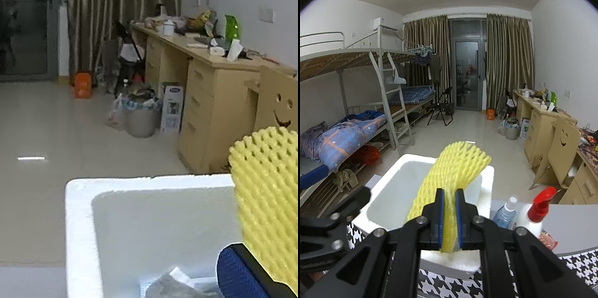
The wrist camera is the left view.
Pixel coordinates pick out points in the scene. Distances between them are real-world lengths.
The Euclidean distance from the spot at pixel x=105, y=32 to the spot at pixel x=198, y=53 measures 1.80 m.
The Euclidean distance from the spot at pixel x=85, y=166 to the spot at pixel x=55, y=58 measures 1.95 m.
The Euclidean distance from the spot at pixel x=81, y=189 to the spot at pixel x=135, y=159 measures 1.98 m.
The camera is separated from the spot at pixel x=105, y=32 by 3.38 m.
